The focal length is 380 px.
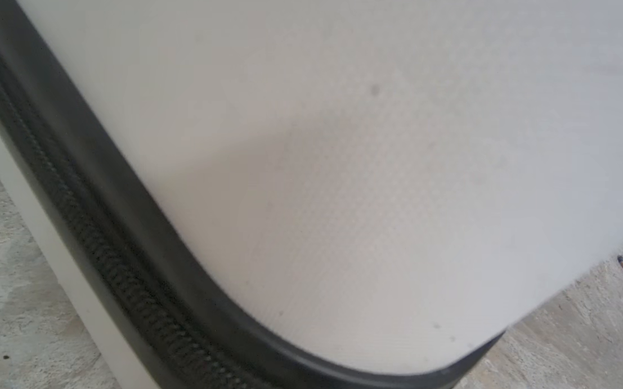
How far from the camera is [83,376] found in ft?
0.50

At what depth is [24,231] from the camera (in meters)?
0.19

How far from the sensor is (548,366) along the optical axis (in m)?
0.28

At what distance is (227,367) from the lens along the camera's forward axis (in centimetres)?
7.1

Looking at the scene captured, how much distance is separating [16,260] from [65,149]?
14.4 centimetres

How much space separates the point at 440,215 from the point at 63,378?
172 mm

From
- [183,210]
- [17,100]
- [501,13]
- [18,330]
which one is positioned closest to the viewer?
[501,13]

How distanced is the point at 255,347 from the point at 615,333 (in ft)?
1.37

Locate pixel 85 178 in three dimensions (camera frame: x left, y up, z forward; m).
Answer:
(0.045, 0.003, 0.076)

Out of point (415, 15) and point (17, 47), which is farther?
point (17, 47)

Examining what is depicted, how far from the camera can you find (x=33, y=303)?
16.7 cm

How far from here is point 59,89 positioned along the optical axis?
0.261 feet

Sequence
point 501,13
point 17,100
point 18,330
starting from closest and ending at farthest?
point 501,13, point 17,100, point 18,330

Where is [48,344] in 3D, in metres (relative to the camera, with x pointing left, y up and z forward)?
(0.117, -0.062, 0.157)

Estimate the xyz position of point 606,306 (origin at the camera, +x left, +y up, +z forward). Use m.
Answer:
(-0.298, -0.108, 0.374)

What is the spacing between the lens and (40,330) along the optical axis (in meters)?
0.16

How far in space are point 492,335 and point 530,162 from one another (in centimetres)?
4.1

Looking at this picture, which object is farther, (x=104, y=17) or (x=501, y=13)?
(x=104, y=17)

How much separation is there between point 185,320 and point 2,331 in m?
0.14

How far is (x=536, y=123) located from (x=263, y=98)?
0.114ft

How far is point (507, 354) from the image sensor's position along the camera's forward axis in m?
0.27

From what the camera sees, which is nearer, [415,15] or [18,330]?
[415,15]

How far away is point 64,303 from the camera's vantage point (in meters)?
0.17
